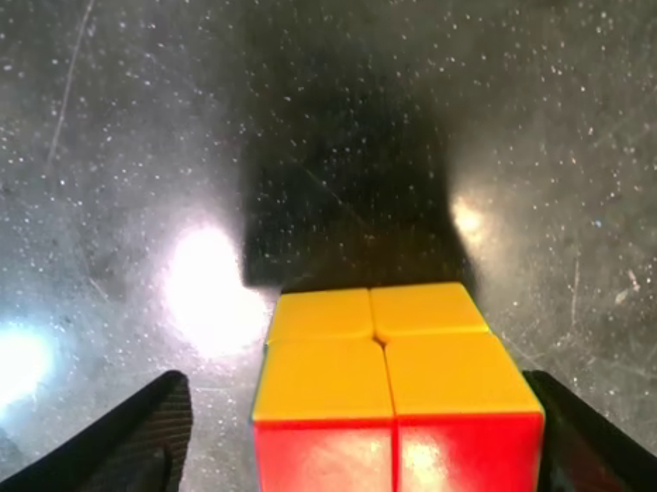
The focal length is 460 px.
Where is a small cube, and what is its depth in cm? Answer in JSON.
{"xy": [418, 309], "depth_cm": 10.9}
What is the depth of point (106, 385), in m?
0.14
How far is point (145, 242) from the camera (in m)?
0.12
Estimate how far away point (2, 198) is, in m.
0.12
